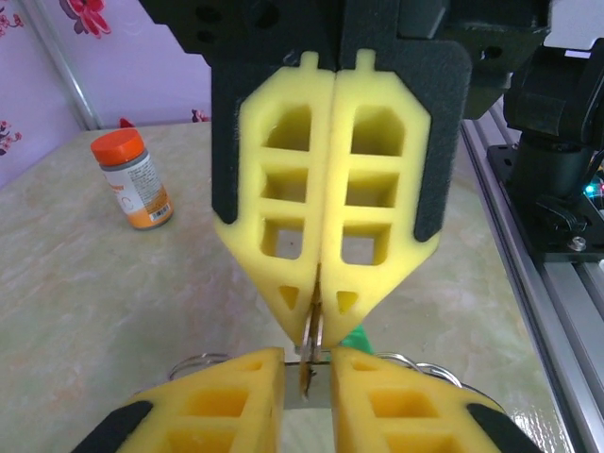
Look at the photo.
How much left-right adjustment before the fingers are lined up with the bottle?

Left by 19.7cm

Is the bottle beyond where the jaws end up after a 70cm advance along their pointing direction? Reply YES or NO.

NO

